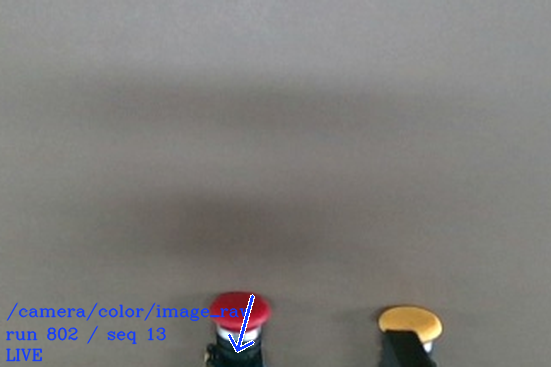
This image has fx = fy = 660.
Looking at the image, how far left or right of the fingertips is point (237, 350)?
right 1.3 cm
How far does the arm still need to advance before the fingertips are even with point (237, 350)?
approximately 23.7 cm
